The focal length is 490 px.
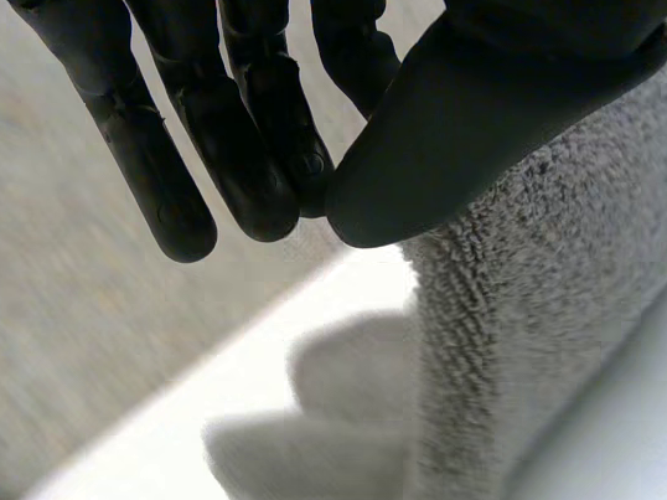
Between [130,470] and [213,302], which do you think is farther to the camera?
[213,302]

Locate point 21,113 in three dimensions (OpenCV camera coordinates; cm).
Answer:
(-38.8, -17.0, 59.2)

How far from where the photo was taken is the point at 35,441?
0.630m

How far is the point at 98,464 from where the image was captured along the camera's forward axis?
0.585 metres

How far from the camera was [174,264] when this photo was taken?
2.209 feet

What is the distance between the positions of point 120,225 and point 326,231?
293 mm

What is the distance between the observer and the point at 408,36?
2.526 ft

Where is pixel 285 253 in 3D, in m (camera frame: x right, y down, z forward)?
(-0.072, 0.005, 0.727)

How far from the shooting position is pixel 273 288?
724 mm

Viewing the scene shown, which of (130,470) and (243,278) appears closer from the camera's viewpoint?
(130,470)

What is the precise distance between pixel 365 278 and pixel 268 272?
172 millimetres

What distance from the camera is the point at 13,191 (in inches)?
23.48

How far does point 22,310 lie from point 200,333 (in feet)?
0.742

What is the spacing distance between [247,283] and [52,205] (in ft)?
0.902

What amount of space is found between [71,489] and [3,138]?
1.424 feet

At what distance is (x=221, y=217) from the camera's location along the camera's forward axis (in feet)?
2.255

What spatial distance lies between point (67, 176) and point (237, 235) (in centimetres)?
23.2

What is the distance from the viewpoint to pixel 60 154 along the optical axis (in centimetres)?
61.1

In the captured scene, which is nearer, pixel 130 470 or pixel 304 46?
pixel 130 470

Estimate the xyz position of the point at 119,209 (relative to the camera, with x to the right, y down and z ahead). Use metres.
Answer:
(-0.286, -0.055, 0.642)

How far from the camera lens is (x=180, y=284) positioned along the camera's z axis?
2.225 ft
